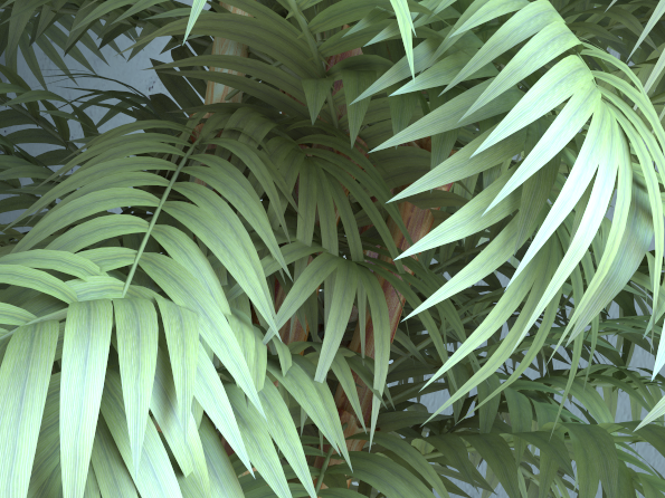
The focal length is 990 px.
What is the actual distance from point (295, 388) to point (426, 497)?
109 mm

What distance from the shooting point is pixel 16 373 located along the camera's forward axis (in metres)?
0.31

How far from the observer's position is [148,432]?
34cm

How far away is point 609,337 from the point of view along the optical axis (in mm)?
1583

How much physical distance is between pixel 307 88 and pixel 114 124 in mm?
1720

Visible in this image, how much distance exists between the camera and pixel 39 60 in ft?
7.42

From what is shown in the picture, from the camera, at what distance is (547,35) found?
38 centimetres

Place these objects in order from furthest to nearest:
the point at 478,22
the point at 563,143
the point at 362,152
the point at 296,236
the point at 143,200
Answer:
1. the point at 362,152
2. the point at 296,236
3. the point at 143,200
4. the point at 478,22
5. the point at 563,143

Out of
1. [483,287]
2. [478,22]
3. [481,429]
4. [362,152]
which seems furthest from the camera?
[483,287]

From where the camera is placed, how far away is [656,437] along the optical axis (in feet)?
1.49

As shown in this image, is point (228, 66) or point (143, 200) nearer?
point (143, 200)

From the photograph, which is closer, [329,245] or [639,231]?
[639,231]

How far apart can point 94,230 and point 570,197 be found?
0.19m

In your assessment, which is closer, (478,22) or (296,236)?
(478,22)

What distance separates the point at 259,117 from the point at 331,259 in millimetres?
113

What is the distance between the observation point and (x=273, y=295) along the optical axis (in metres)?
0.50

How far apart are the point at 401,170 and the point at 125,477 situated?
315 mm

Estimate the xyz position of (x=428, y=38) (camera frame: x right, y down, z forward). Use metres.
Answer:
(0.04, -0.09, 0.44)

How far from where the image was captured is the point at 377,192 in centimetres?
52

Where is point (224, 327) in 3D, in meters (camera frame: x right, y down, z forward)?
(-0.04, 0.03, 0.38)

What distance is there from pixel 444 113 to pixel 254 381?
0.14m

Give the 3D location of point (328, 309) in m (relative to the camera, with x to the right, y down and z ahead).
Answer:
(0.00, 0.03, 0.48)

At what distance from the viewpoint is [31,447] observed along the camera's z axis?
0.30 metres
